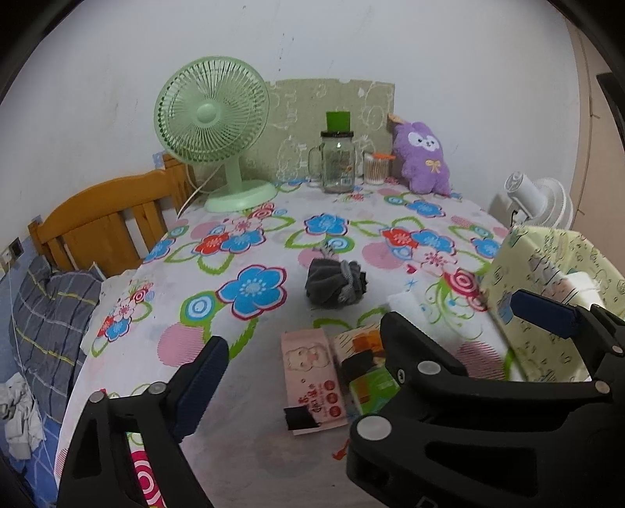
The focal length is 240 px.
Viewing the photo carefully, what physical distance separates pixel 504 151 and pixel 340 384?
935 millimetres

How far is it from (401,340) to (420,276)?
0.214 metres

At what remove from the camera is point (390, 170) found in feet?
2.036

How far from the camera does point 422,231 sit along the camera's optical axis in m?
0.368

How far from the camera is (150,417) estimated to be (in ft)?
0.176

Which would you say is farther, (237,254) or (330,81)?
(330,81)

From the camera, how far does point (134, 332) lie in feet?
0.712

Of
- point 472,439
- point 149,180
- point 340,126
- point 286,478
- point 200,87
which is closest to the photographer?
point 472,439

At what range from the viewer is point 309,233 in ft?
1.217

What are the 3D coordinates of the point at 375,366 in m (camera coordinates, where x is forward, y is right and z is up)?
(0.159, 0.043, -0.067)

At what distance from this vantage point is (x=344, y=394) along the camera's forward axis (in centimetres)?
16.9

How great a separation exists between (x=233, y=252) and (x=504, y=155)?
0.932 meters

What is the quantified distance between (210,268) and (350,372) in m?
0.241

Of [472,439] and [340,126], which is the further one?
[340,126]

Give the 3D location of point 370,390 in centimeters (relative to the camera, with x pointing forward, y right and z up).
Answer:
(14.6, 3.7, -7.9)

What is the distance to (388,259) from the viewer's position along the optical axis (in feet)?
1.014

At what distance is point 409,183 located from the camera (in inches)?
20.68

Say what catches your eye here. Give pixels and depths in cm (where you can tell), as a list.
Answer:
- glass jar mug (338, 162)
- green fan (213, 117): 31.4 cm
- purple plush (424, 158): 49.0 cm
- grey drawstring pouch (336, 281): 22.7 cm
- pink tissue pack (313, 375): 17.4 cm
- cotton swab jar (377, 168): 54.4 cm
